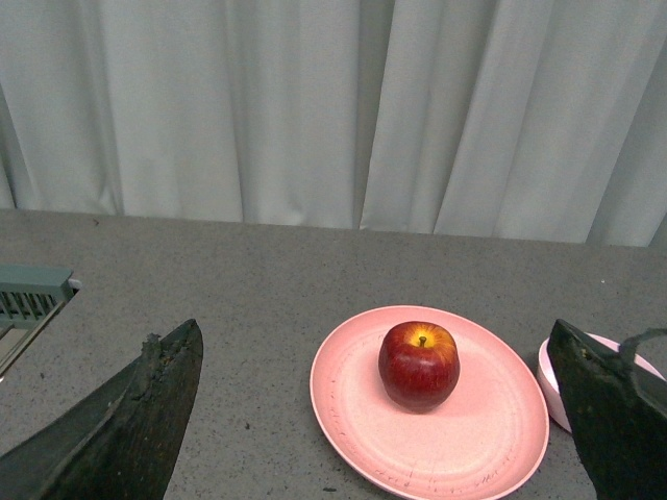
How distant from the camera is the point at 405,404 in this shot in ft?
1.26

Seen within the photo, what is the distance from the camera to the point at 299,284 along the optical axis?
572mm

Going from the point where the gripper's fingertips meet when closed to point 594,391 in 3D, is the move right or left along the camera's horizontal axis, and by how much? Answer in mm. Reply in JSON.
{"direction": "right", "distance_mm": 42}

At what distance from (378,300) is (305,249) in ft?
0.52

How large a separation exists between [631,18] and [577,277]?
35.2 cm

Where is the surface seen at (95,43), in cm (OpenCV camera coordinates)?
(-33.1, -29.7, 57.4)

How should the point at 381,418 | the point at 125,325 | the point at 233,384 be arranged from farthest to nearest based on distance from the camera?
the point at 125,325 > the point at 233,384 > the point at 381,418

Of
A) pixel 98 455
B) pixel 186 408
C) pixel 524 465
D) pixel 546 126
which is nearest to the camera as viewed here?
pixel 98 455

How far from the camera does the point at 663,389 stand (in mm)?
73

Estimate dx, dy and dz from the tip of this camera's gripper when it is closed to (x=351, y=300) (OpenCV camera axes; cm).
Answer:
(1.5, 4.0, 44.7)

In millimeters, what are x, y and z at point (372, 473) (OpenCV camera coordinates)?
(33, 181, 344)

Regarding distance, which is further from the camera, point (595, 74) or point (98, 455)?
point (595, 74)

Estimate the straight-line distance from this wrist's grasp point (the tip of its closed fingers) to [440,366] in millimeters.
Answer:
287

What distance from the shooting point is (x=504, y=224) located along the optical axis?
707 millimetres

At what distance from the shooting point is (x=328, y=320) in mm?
514

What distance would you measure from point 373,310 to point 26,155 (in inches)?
23.82

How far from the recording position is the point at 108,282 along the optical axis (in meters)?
0.56

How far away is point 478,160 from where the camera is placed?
0.63 meters

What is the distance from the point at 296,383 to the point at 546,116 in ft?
1.69

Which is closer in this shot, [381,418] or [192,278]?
[381,418]

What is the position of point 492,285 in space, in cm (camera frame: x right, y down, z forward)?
(22.9, 4.3, 59.5)

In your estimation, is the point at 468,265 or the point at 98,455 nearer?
the point at 98,455

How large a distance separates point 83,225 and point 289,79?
41.3cm

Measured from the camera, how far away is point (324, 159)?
25.31 inches

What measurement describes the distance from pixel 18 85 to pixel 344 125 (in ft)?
1.56

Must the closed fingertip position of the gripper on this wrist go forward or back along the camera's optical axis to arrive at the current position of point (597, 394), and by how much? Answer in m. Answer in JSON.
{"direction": "back", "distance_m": 0.020}

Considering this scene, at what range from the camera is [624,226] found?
705mm
